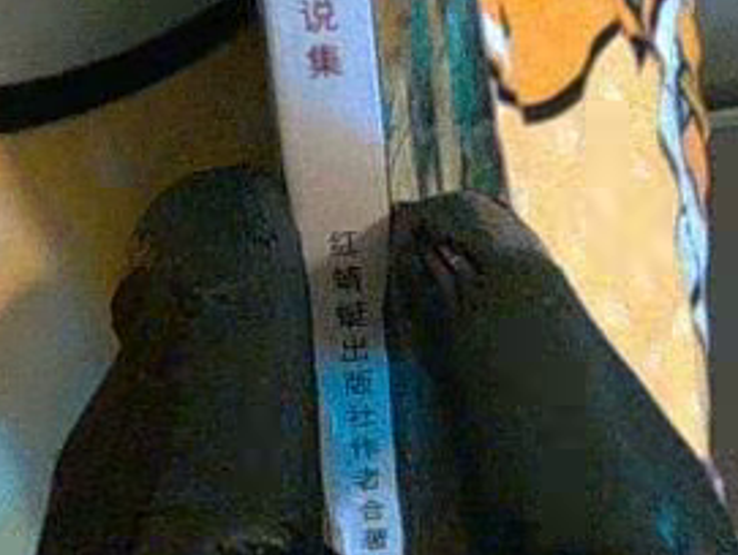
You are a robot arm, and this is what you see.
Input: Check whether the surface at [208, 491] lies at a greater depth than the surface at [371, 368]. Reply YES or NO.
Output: NO
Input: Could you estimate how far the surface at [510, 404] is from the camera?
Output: Approximately 71 millimeters
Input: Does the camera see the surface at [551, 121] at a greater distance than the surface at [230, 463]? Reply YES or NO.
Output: YES
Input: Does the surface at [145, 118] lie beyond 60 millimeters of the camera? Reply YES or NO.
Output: YES
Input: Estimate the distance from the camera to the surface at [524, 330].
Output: Approximately 75 millimeters
